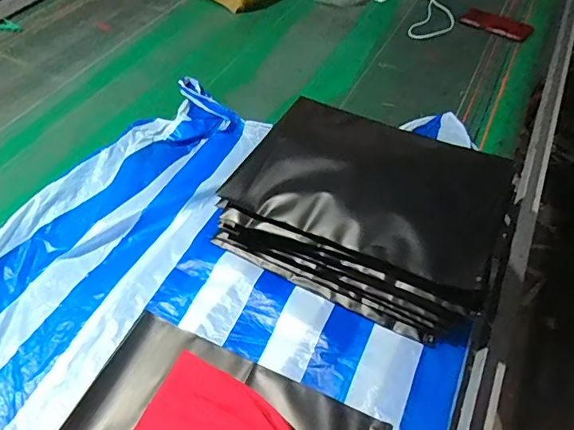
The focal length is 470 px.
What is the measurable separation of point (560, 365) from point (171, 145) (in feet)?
4.717

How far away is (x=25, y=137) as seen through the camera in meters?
0.890

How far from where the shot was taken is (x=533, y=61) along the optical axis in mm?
1048

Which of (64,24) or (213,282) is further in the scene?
(64,24)

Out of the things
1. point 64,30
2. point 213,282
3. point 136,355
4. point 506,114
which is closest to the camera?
point 136,355

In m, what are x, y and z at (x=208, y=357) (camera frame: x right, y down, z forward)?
(-0.101, 0.183, 0.604)

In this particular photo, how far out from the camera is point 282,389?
1.908ft

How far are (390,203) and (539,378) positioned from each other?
1228 millimetres

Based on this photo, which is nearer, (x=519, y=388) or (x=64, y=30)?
(x=64, y=30)

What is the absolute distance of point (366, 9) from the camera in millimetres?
1165

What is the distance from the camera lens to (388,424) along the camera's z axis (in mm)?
550

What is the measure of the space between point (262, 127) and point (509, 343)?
1197mm

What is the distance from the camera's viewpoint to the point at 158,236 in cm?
73.0

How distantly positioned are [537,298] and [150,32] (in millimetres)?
1496

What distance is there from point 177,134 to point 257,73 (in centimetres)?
27.4

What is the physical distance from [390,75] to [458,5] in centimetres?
34.6

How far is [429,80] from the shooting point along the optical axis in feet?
3.338

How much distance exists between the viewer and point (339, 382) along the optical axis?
58.3cm

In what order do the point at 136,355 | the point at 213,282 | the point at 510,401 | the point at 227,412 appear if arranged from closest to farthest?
1. the point at 227,412
2. the point at 136,355
3. the point at 213,282
4. the point at 510,401

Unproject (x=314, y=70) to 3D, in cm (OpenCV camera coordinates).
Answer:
(6.1, -32.2, 105.0)

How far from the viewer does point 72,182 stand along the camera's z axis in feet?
2.406

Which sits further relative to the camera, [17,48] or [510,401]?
[510,401]

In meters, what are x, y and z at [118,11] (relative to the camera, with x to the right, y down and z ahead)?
(-0.407, -0.492, 1.137)
